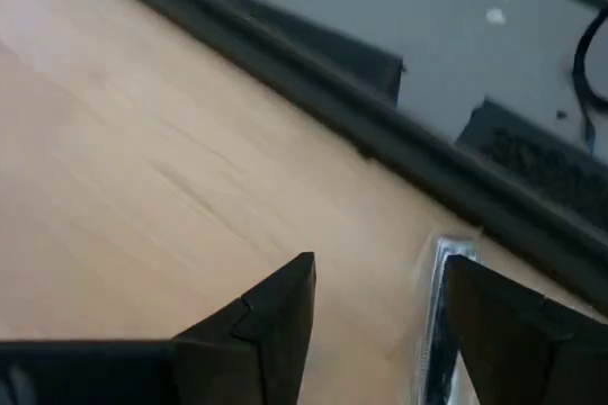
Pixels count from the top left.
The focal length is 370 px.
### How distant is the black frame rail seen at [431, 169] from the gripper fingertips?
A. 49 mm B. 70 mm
B.

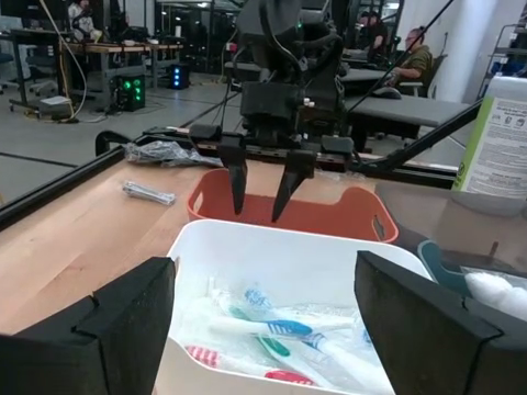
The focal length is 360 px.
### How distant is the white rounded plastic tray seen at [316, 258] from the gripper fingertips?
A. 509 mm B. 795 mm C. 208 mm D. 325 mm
C.

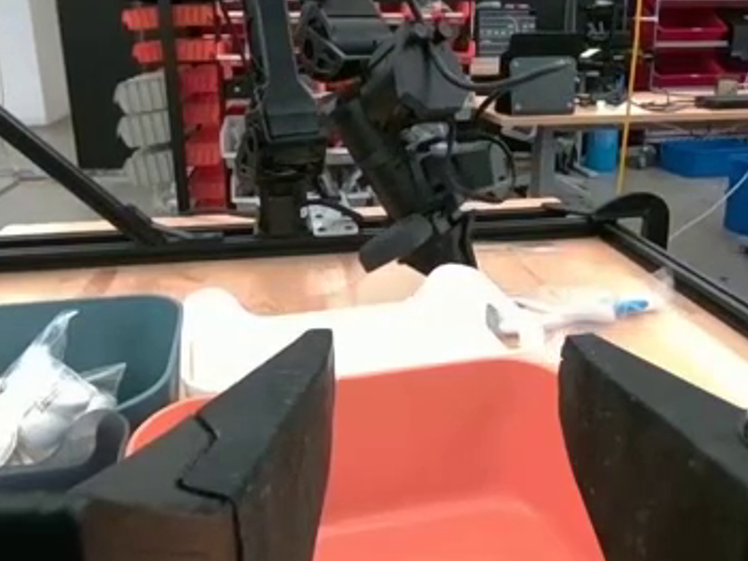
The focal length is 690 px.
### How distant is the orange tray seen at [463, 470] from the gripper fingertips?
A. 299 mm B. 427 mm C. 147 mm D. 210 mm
A.

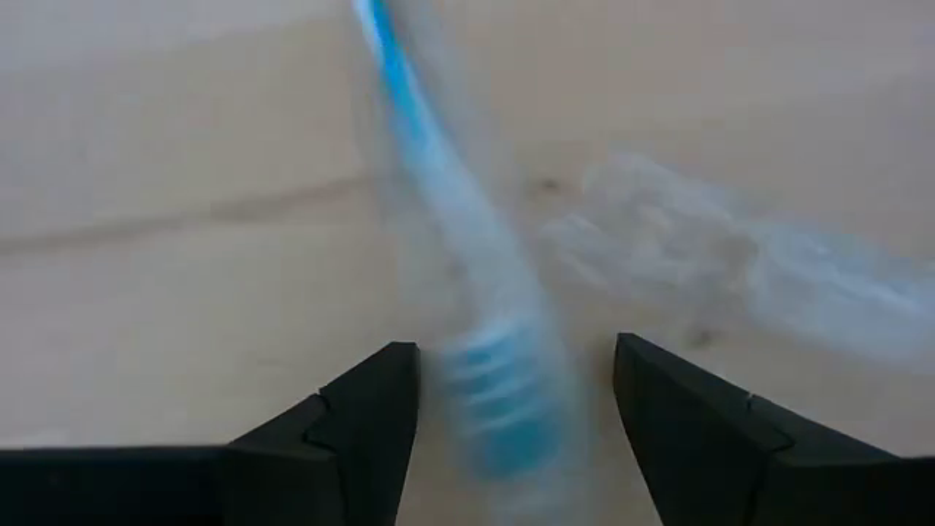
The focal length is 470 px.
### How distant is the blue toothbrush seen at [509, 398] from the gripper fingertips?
11 mm

